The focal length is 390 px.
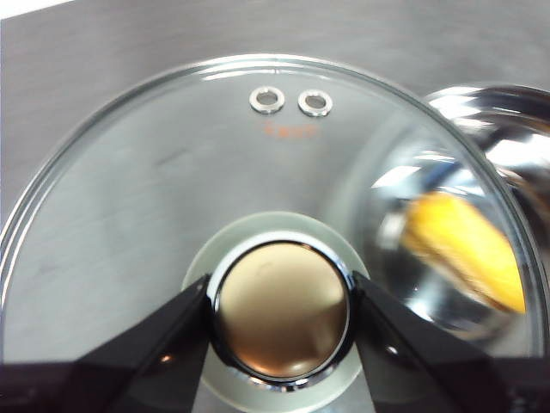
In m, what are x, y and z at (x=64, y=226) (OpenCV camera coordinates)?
(-0.212, 0.019, 0.385)

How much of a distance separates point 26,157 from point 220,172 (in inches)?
7.92

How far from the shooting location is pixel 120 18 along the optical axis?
45.7cm

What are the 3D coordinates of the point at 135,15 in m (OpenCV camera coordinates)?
(-0.171, -0.224, 0.460)

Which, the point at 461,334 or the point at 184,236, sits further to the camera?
the point at 184,236

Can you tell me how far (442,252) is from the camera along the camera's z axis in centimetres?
28.6

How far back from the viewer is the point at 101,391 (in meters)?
0.06

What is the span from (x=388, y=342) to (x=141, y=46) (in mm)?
456

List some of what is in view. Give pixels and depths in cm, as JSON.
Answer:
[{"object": "corn", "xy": [463, 249], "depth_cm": 27.5}]

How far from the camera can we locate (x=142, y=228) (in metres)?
0.39

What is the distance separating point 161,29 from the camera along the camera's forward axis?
457mm

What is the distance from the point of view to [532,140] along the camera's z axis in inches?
12.72

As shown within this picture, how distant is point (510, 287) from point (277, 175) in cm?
20.8

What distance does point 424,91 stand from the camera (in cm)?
45.4

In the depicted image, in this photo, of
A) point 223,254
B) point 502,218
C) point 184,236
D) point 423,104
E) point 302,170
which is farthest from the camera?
point 184,236

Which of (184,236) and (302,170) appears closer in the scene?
(302,170)

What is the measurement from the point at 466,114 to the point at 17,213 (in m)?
0.32

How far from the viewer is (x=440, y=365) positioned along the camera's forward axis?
73 millimetres
